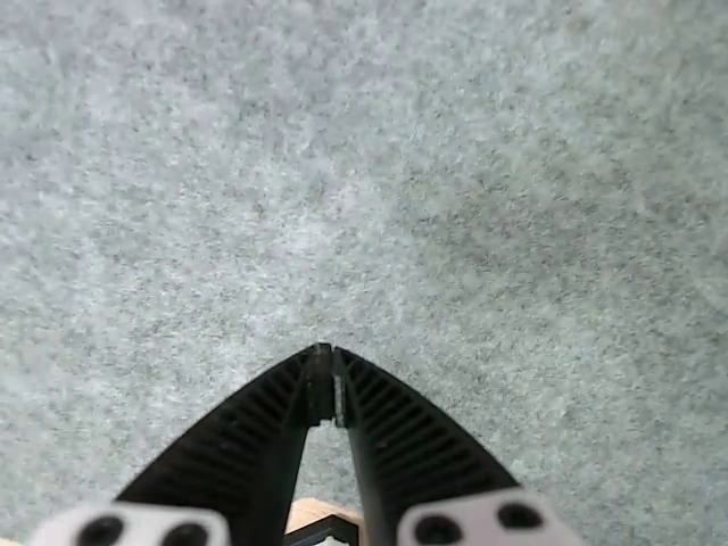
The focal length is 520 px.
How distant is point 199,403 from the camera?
189 millimetres

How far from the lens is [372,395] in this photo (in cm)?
10.9

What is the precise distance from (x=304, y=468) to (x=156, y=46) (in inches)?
6.01

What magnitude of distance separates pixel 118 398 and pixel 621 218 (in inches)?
7.18

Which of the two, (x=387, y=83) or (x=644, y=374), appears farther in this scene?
(x=644, y=374)

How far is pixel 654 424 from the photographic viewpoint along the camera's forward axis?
0.632 ft

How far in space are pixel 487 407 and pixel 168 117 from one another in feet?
0.477

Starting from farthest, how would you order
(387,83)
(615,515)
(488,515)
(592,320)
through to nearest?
(615,515) > (592,320) > (387,83) > (488,515)

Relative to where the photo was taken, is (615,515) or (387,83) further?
(615,515)

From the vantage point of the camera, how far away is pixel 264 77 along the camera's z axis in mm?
148

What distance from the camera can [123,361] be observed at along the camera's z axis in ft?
0.602

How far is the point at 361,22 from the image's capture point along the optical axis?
0.465 ft

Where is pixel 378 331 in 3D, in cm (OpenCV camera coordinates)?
(0.9, 2.2, 17.7)

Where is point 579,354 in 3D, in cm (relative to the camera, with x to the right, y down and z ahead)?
(7.9, 3.0, 18.1)

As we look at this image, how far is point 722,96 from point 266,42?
0.131 meters

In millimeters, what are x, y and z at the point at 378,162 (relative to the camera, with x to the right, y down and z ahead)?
(8, -32, 156)

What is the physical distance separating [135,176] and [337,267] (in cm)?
6.8

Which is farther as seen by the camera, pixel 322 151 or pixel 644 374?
pixel 644 374

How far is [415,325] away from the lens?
0.579ft

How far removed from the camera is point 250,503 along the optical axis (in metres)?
0.081

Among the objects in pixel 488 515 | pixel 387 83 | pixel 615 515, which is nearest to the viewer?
pixel 488 515

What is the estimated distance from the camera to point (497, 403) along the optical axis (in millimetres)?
189

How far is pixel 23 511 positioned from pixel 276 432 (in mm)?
177
